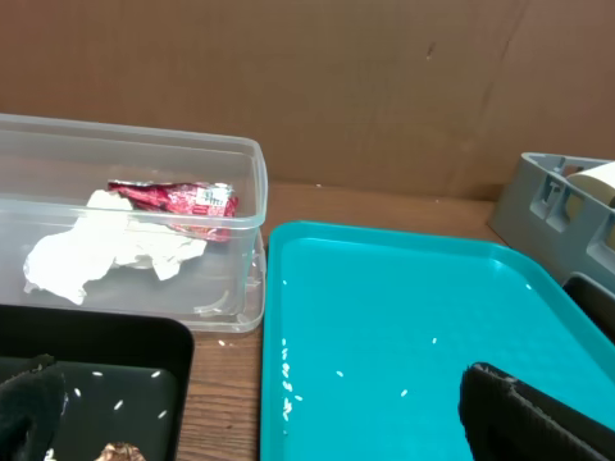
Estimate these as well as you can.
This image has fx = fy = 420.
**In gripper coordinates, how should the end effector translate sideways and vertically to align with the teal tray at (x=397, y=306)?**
Right 12.6 cm and down 16.3 cm

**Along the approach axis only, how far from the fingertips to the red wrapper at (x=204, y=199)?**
35.4 cm

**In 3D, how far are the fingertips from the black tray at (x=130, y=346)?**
22.0 cm

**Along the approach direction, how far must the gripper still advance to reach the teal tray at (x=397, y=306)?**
24.9 cm

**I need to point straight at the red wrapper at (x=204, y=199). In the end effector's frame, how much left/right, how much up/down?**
Left 6.5 cm and down 9.7 cm

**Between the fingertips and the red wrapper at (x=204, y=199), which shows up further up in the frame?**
The red wrapper at (x=204, y=199)

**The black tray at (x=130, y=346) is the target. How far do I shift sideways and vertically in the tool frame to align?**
Left 9.2 cm and down 12.7 cm

